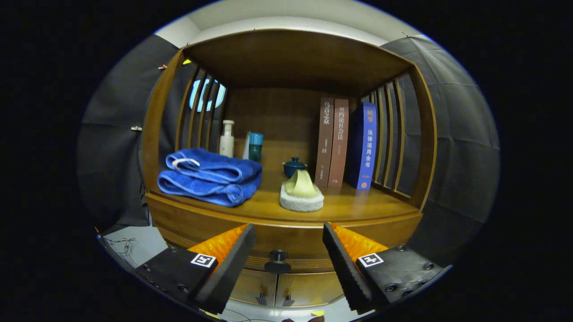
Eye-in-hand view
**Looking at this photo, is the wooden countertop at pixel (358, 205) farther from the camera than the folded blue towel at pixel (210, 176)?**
Yes

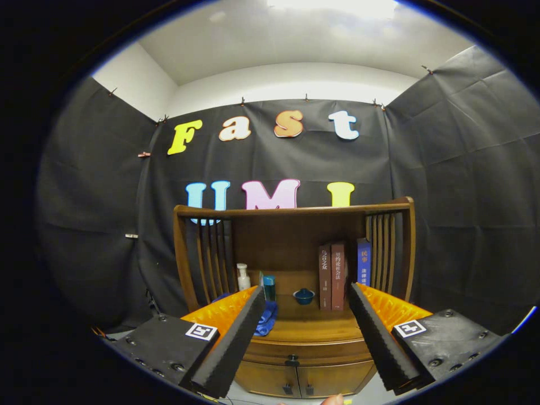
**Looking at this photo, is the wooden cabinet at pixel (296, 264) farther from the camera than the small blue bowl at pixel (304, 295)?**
Yes

